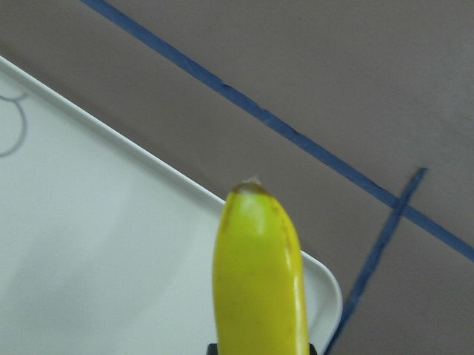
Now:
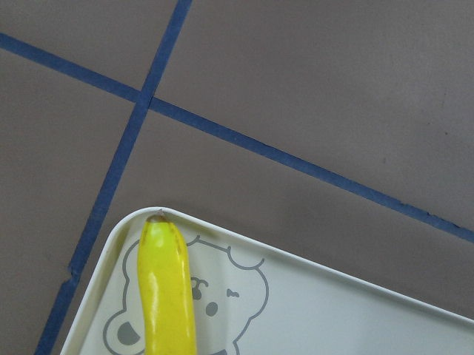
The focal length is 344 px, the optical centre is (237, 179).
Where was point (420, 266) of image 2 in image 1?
[295, 191]
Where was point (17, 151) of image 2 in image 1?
out of view
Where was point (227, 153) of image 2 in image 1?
[85, 19]
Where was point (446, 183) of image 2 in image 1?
[349, 104]
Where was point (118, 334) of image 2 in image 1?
out of view
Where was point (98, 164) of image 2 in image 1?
out of view
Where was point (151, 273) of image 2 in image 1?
out of view
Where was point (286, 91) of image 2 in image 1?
out of view
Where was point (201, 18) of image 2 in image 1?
out of view
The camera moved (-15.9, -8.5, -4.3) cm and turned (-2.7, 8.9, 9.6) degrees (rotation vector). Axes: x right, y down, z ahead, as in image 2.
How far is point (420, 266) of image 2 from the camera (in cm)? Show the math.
In image 1: (295, 191)
Lens distortion: small
Without the rotation = (295, 191) rotated by (2.7, -8.9, -9.6) degrees = (241, 170)
Shift in x = 241 - 420 = -179 px
Pixels from centre = 241 - 237 = 4 px
Depth = (focal length · move right - pixels from centre · move ahead) / shift = (344 · (-15.9) - 4 · (-4.3)) / (-179) = (-5469.6 - (-17.2)) / (-179) = -5452.4 / (-179) = 30.5 cm
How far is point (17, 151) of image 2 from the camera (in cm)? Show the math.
In image 1: out of view, so can't triangulate
Depth by eye ≈ 23.3 cm
